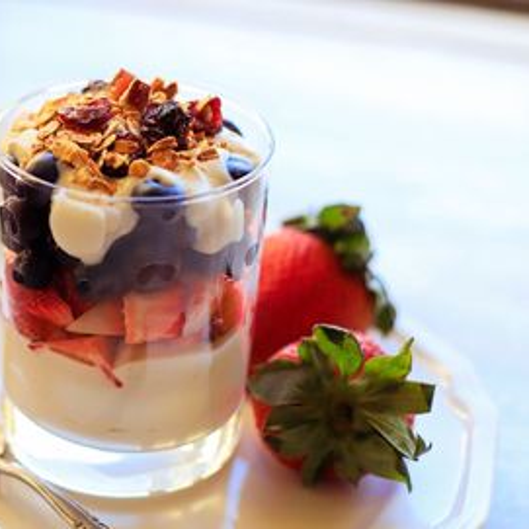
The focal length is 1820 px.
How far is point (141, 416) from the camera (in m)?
0.46
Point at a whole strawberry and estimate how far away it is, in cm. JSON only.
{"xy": [340, 406], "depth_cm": 46.6}
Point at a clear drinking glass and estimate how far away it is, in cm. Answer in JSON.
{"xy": [127, 323], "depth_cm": 44.3}
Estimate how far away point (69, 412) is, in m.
0.47
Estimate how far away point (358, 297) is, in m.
0.51
